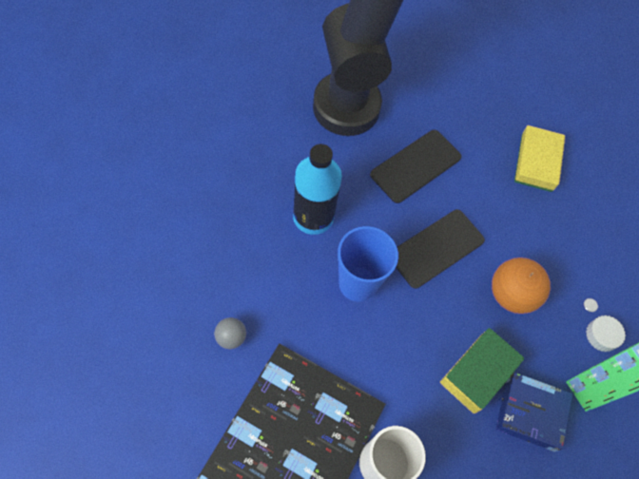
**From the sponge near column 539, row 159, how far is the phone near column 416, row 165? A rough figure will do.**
roughly 8 inches

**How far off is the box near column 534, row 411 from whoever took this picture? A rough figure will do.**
roughly 33 inches

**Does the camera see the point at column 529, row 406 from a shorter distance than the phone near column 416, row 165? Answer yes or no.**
yes

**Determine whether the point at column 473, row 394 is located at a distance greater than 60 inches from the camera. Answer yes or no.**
no

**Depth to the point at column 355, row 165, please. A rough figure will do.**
roughly 40 inches

